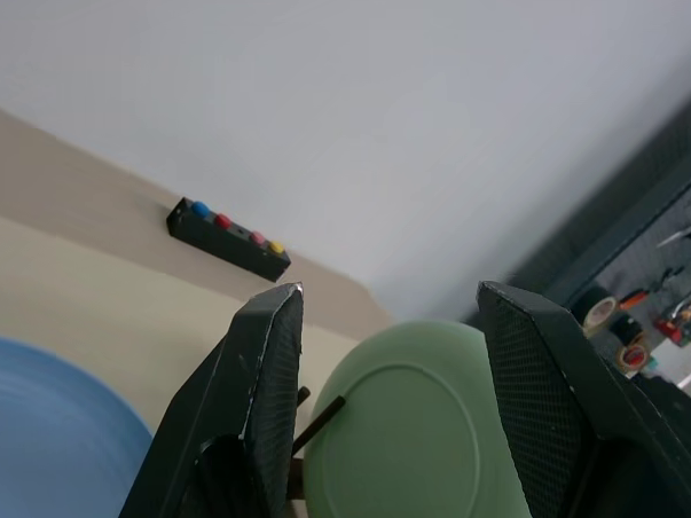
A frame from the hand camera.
The picture puts point (651, 37) at a depth of 0.851 m.
From the viewpoint of this photo, point (59, 382) is 0.266 m away.
Of point (262, 314) and point (189, 259), the lower depth value goes to point (262, 314).
Seen from the camera, point (426, 355) lies at a depth of 0.244 m.
